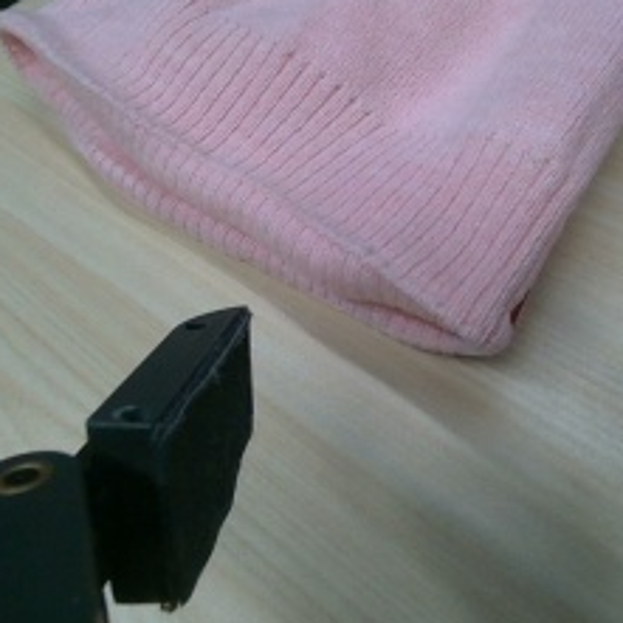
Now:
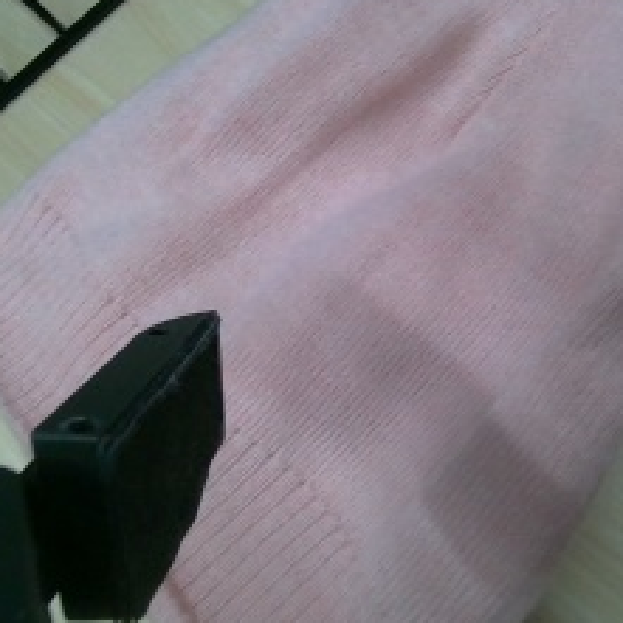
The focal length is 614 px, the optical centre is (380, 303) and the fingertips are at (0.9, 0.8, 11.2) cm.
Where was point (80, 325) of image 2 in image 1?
[164, 23]
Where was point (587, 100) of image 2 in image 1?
out of view
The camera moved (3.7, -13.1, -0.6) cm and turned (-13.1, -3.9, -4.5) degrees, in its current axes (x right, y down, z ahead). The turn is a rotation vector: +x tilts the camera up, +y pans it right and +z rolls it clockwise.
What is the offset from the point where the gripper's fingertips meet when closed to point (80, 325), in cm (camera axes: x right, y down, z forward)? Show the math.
Same point in image 1: (164, 23)
Lens distortion: small
Without the rotation = (164, 23) rotated by (13.1, 3.9, 4.5) degrees = (213, -179)
Shift in y = -179 − 325 = -504 px
Pixels from centre = -179 − 303 = -482 px
Depth = (focal length × move down − pixels from centre × move ahead) ÷ shift = (614 × (-13.1) − (-482) × (-0.6)) ÷ (-504) = (-8043.4 − 289.2) ÷ (-504) = -8332.6 ÷ (-504) = 16.5 cm
Right of the camera = (x − centre x) × depth ÷ focal length = (80 − 380) × 16.5 ÷ 614 = -8.1 cm
Down from the camera = (y − centre y) × depth ÷ focal length = (325 − 303) × 16.5 ÷ 614 = 0.6 cm
From the fingertips = (right, down, depth) − fingertips = (-8.1, 0.6, 16.5) − (0.9, 0.8, 11.2) = (-9.0, -0.2, 5.3) cm
Between the fingers? no
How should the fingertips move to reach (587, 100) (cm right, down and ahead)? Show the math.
Same point in image 1: out of view, so can't triangulate
Depth ≈ 15.1 cm
Right of the camera = (x − centre x) × depth ÷ focal length = (587 − 380) × 15.1 ÷ 614 = 5.1 cm
Down from the camera = (y − centre y) × depth ÷ focal length = (100 − 303) × 15.1 ÷ 614 = -5.0 cm
From the fingertips = (right, down, depth) − fingertips = (5.1, -5.0, 15.1) − (0.9, 0.8, 11.2) = (4.2, -5.8, 3.9) cm
Between the fingers? no
